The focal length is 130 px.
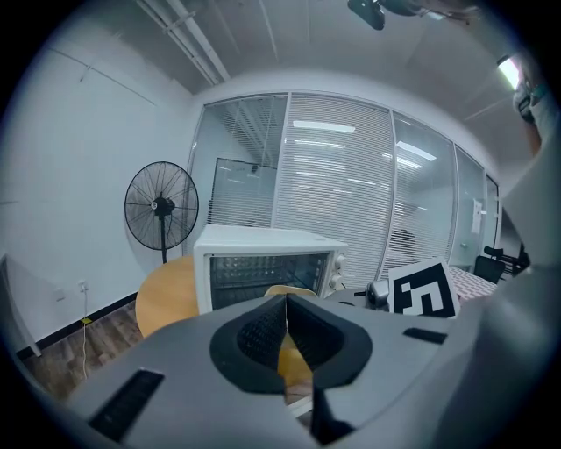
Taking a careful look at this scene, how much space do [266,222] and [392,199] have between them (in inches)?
47.51

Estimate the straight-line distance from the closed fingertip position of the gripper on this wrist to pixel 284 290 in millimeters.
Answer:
225

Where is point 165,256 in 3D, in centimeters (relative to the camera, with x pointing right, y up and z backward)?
(-112.9, -30.1, -102.4)

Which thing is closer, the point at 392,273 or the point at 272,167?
the point at 392,273

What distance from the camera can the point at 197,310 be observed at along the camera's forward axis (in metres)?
0.341

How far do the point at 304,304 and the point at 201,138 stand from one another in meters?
1.953

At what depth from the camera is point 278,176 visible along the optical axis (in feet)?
3.693

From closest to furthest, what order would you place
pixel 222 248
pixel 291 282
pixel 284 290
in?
pixel 222 248, pixel 284 290, pixel 291 282

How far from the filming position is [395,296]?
3.64 inches

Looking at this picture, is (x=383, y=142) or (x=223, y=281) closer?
(x=223, y=281)

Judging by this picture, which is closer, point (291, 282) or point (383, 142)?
point (291, 282)

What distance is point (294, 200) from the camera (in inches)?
44.30

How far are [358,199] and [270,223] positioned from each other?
31.91 inches

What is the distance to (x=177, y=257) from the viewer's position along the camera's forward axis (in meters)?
1.311

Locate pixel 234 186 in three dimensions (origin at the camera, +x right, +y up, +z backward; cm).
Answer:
(-51.0, 42.6, -135.7)

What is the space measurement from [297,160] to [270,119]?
0.571 m

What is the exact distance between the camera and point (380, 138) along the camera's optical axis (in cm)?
94.9

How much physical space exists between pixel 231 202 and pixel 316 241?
1.224m

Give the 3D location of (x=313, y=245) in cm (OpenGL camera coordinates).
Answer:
(8.3, -5.1, -33.7)

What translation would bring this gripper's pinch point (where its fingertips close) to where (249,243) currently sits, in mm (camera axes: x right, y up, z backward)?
(-75, 16, -158)

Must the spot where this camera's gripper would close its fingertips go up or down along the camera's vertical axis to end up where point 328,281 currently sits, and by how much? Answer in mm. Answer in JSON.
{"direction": "down", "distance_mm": 119}

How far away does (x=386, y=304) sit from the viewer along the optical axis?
10.4 cm

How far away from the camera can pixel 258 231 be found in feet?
1.430

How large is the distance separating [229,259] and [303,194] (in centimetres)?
84.4

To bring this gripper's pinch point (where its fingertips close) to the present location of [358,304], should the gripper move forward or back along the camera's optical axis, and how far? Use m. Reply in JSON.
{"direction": "forward", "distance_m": 0.028}

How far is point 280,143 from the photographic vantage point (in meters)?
1.097

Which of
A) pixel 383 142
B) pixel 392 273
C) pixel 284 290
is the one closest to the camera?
pixel 392 273
